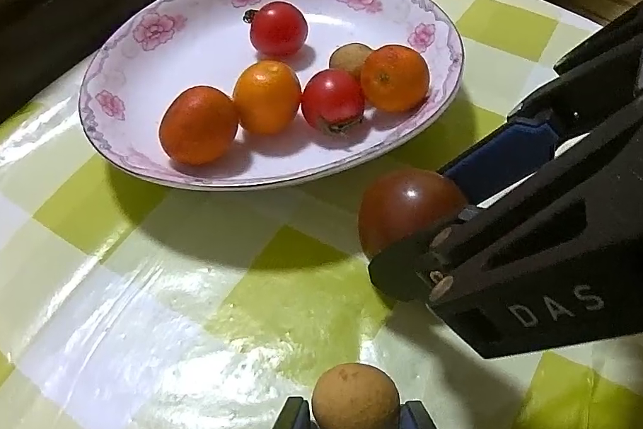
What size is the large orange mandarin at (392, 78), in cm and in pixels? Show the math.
True size: about 2.9 cm
Edge pixels: (359, 78), (429, 78)
Apparent size = 429 - 359 = 70 px
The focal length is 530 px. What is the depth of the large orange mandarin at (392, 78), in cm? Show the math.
Distance from the camera = focal length * true size / apparent size = 530 * 2.9 / 70 = 22.0 cm
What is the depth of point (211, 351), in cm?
17.8
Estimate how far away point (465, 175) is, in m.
0.18
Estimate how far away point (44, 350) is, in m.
0.18
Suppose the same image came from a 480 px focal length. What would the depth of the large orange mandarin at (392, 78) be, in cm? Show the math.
Distance from the camera = focal length * true size / apparent size = 480 * 2.9 / 70 = 19.9 cm
